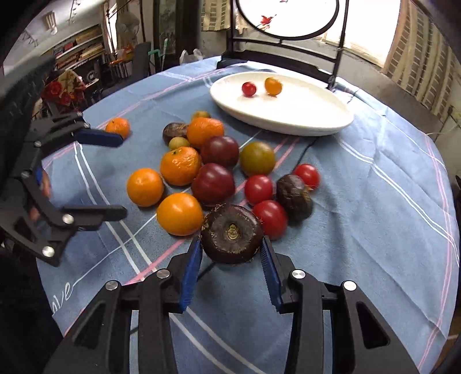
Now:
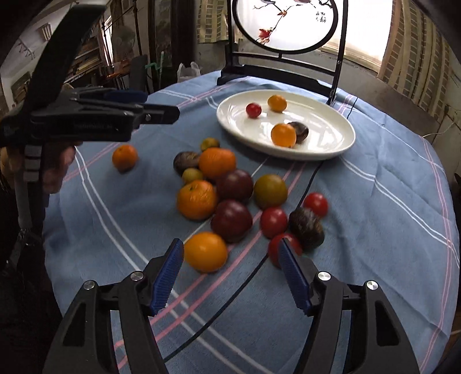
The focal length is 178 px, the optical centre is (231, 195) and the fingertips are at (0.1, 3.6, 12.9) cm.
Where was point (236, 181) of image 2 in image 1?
[221, 146]
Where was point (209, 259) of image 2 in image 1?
[184, 221]
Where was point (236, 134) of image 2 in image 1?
[228, 107]
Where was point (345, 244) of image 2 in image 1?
[337, 220]
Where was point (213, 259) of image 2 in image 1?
[188, 221]
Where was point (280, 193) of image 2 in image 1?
[268, 161]
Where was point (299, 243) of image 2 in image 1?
[284, 213]
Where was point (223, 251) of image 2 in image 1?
[199, 213]
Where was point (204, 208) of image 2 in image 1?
[186, 172]
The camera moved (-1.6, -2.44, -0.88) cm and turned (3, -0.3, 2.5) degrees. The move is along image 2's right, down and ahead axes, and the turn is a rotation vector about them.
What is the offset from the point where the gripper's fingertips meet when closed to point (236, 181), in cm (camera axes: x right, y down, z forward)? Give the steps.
In image 1: (221, 146)
Lens distortion: small
Without the rotation = (221, 146) rotated by (-3, 0.3, -2.5) degrees = (220, 156)
Shift in y = 156 - 181 = -25 px
Pixels from centre = 156 - 195 = -39 px
Depth = (focal length * move down - pixels from centre * move ahead) / shift = (178 * (-2.44) - (-39) * (-0.88)) / (-25) = (-434.32 - 34.32) / (-25) = -468.64 / (-25) = 18.7 cm
Right of the camera = (x - centre x) * depth / focal length = (236 - 231) * 18.7 / 178 = 0.5 cm
Down from the camera = (y - centre y) * depth / focal length = (181 - 195) * 18.7 / 178 = -1.5 cm
Offset = (right, down, depth) - fingertips = (0.5, -1.5, 18.7) - (0.1, 3.6, 12.9) = (0.4, -5.1, 5.8) cm
Is that point where the fingertips would close? no
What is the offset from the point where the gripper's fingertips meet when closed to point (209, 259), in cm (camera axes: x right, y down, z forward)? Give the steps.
In image 1: (184, 221)
Lens distortion: too large to triangulate
Depth: about 13.7 cm
Right of the camera: about -1.8 cm
Down from the camera: about 5.2 cm
Offset = (right, down, depth) - fingertips = (-1.8, 5.2, 13.7) - (0.1, 3.6, 12.9) = (-1.9, 1.6, 0.8) cm
Is that point where the fingertips would close? maybe
